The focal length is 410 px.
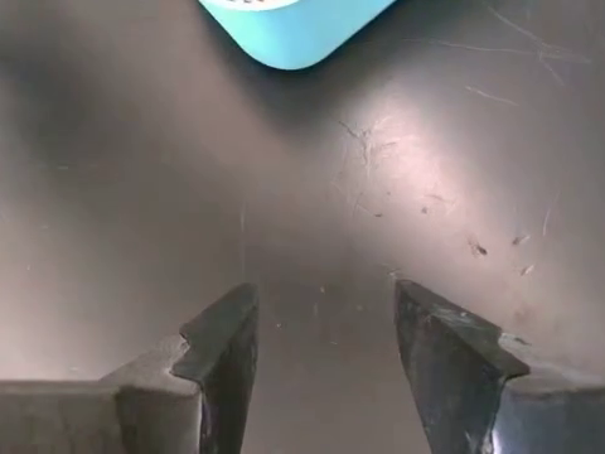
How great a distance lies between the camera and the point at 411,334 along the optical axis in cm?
9.3

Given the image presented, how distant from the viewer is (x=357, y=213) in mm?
210

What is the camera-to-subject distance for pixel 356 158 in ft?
0.697

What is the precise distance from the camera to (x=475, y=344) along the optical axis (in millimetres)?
71

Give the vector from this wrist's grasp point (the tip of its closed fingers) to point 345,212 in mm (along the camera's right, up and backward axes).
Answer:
(16, 27, -101)

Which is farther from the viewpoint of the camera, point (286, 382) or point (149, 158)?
point (149, 158)

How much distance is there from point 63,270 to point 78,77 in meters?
0.115

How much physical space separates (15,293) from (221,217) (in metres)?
0.133

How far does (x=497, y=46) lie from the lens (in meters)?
0.208

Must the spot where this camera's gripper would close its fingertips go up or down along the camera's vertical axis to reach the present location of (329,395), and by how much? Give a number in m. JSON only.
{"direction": "down", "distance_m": 0.064}

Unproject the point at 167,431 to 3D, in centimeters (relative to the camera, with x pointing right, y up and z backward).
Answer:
(-1.6, -2.5, -4.8)

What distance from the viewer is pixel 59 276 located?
0.751ft

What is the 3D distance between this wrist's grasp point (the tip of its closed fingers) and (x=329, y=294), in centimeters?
10.0

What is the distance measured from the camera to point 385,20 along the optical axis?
21.7 centimetres

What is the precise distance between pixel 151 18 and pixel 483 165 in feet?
0.660

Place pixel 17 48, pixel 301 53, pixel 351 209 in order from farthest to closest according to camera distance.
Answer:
pixel 17 48
pixel 351 209
pixel 301 53

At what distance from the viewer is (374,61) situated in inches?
8.50

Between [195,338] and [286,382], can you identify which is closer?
[195,338]

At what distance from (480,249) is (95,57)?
0.240m

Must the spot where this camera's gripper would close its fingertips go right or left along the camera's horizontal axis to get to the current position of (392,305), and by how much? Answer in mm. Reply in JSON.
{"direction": "right", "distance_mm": 39}

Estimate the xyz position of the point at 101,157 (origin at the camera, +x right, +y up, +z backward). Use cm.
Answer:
(-11.6, 4.0, -23.2)

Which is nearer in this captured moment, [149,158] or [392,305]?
[392,305]

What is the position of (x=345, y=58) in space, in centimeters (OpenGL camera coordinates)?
(2.3, 8.9, -21.8)

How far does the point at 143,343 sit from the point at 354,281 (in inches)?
4.70

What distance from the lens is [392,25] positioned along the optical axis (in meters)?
0.216

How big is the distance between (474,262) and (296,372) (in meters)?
0.103

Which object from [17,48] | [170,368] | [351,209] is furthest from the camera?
[17,48]
